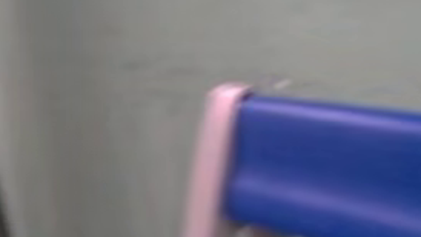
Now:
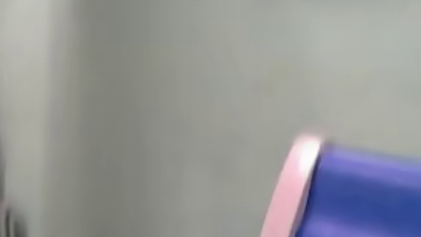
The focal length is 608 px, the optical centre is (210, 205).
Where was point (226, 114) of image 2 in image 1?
[174, 46]
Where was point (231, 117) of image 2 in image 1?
[179, 48]
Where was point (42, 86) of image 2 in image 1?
out of view
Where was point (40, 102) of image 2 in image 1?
out of view
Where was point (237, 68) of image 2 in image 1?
out of view
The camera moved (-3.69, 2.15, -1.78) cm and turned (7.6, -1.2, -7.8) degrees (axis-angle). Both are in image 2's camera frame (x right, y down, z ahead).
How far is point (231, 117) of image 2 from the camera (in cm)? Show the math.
Match in image 1: (179, 48)
Lens distortion: small
Without the rotation = (179, 48) rotated by (-7.6, 1.2, 7.8) degrees = (208, 130)
Disparity in x = 208 - 231 = -23 px
Pixels from centre = 208 - 210 = -2 px
Depth = (focal length * move right - pixels from centre * move ahead) / disparity = (608 * (-3.69) - (-2) * (-1.78)) / (-23) = (-2243.52 - 3.56) / (-23) = -2247.08 / (-23) = 97.7 cm
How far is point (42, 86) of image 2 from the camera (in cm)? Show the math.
Match in image 1: out of view, so can't triangulate
Estimated depth ~ 152.3 cm
